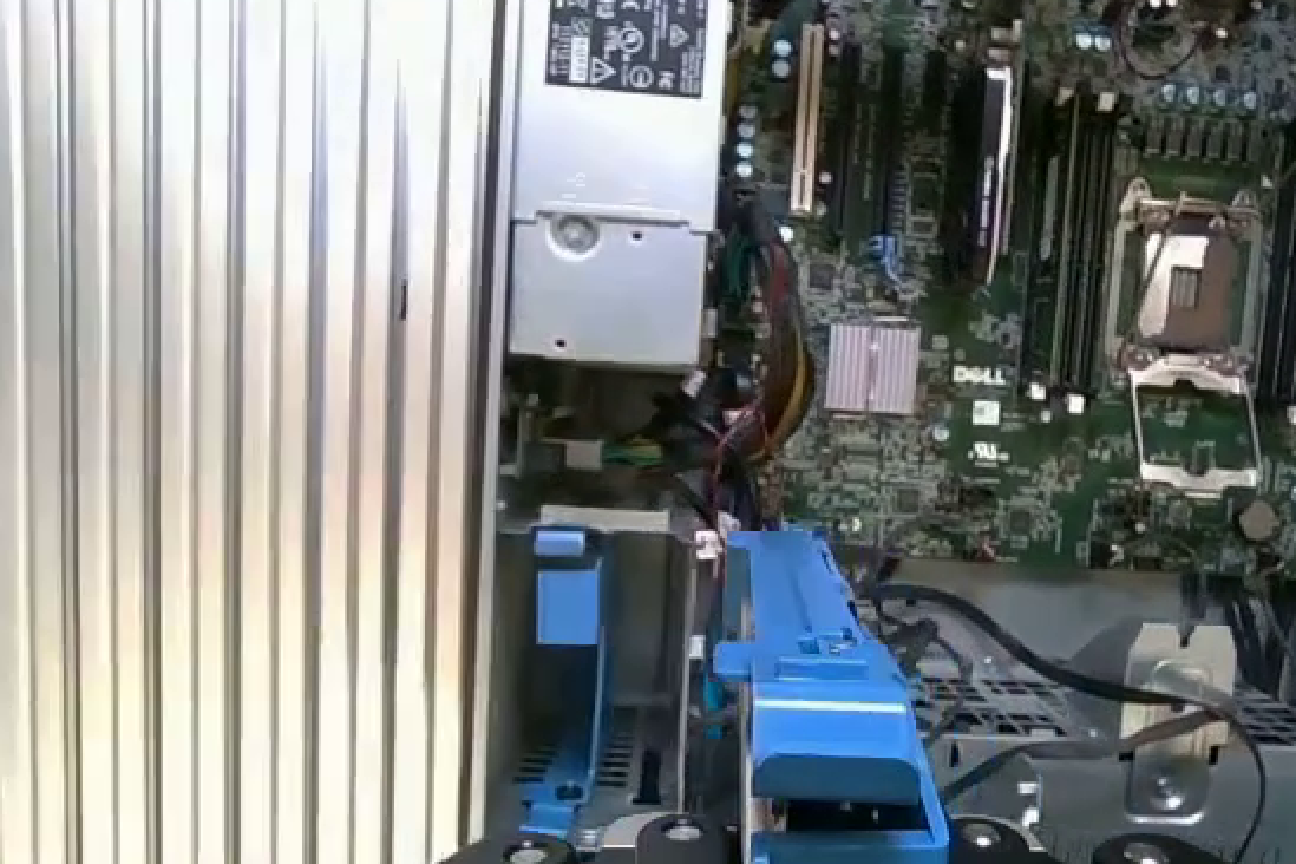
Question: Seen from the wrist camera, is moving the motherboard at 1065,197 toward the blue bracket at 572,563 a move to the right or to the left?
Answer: left

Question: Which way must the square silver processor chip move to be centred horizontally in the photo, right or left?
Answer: left

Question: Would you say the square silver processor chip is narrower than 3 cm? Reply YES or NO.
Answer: NO

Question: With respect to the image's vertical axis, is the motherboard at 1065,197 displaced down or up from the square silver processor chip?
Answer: up

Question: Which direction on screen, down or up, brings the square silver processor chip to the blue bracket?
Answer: down

